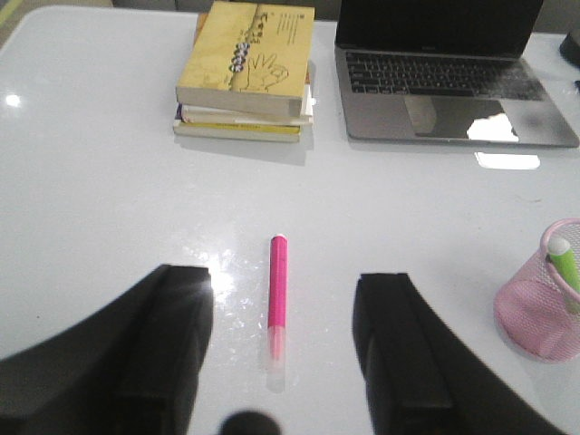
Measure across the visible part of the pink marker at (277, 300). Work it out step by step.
True span: about 12.5 cm
Edges: (275, 371), (279, 235)
Span in the image = sqrt((279 - 275)^2 + (371 - 235)^2) = 136 px
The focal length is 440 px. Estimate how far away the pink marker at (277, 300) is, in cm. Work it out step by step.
Distance from the camera = focal length * true span / span in the image = 440 * 12.5 / 136 = 40.4 cm
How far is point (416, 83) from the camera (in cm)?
63.2
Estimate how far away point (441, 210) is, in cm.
49.7
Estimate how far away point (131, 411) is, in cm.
7.6
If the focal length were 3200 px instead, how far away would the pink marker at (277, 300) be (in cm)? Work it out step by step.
Distance from the camera = focal length * true span / span in the image = 3200 * 12.5 / 136 = 294.1 cm
